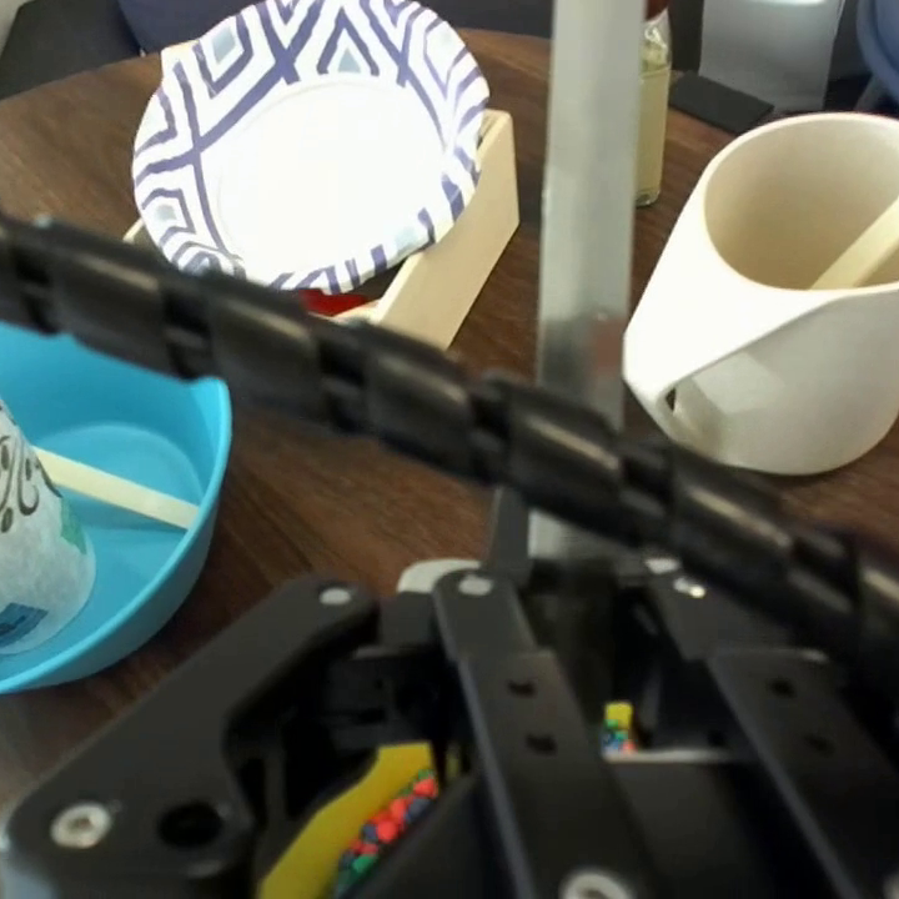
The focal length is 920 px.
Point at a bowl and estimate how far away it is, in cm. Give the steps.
Position in the image: (305, 170)
Edges: (134, 146), (477, 146)
Span in the image = 477 - 134 = 343 px
True span ≈ 14.8 cm
Distance = focal length * true span / span in the image = 920 * 14.8 / 343 = 39.7 cm
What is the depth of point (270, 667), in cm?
10.9
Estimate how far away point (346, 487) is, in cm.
38.3
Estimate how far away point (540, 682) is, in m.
0.099
